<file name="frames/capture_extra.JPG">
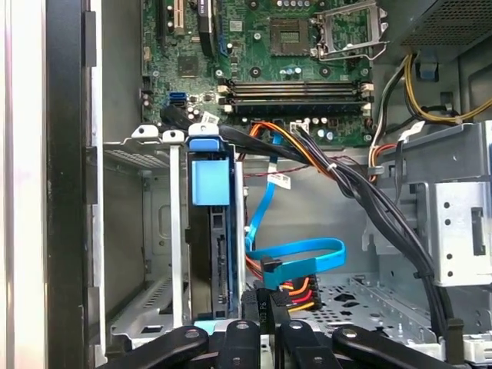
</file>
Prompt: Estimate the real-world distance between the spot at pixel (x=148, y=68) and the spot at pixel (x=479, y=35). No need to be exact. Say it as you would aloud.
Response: Thirty-three centimetres.

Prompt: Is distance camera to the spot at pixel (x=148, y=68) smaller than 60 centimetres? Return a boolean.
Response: True

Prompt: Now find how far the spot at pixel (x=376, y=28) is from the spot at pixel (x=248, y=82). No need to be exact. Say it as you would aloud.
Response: Fourteen centimetres.

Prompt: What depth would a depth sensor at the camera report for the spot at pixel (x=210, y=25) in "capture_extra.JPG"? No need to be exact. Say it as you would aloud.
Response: Twenty-six centimetres.

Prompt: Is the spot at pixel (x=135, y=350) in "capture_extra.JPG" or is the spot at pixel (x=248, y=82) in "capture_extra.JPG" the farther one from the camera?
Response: The spot at pixel (x=248, y=82) in "capture_extra.JPG".

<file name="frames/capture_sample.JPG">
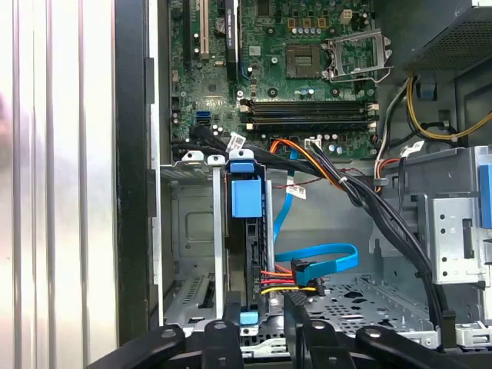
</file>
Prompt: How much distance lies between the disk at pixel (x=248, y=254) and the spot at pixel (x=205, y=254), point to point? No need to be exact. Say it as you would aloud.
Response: Sixteen centimetres.

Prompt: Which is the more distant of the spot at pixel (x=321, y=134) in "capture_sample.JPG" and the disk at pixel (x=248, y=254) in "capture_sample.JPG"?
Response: The spot at pixel (x=321, y=134) in "capture_sample.JPG".

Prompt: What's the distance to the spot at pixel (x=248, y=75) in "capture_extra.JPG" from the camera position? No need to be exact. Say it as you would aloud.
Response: Thirty-two centimetres.

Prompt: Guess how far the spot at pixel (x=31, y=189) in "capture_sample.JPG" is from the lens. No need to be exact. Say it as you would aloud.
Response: Thirty-six centimetres.

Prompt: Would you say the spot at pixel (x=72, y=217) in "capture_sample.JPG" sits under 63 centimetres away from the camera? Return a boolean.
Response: True

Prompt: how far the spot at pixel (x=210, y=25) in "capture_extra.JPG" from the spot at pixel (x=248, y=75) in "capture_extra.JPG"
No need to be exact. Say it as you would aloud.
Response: Eight centimetres.

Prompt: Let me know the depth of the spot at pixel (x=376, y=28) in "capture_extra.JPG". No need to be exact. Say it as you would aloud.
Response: Thirty-one centimetres.

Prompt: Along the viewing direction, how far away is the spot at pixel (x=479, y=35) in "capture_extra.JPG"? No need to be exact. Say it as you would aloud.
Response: Twenty-nine centimetres.

